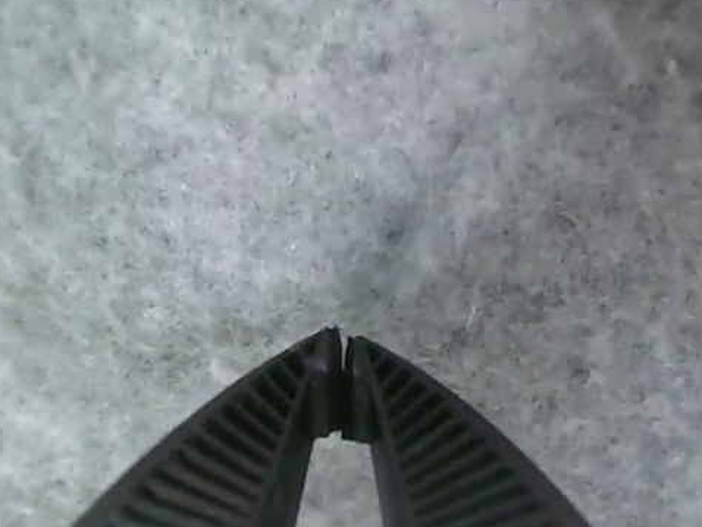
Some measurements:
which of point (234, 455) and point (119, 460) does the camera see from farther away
Of point (234, 455) and point (119, 460), the more remote from the camera is point (119, 460).
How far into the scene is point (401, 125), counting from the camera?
The distance from the camera to point (401, 125) is 5.7 in.
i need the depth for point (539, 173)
The z-distance from the camera to point (539, 173) is 5.7 in.
